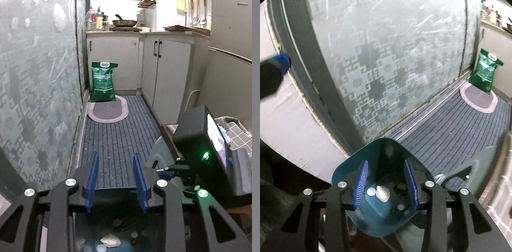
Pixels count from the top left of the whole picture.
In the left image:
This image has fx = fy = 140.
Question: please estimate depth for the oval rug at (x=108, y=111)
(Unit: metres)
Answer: Around 1.288 m.

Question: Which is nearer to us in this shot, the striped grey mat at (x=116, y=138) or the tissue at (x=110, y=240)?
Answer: The tissue.

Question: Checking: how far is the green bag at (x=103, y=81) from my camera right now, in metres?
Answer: Around 1.348 m.

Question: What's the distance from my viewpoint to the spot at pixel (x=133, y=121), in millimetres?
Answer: Around 1176 mm.

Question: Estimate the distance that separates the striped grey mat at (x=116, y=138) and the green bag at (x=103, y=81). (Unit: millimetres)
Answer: Around 664 mm.

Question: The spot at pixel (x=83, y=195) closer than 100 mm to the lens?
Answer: Yes.

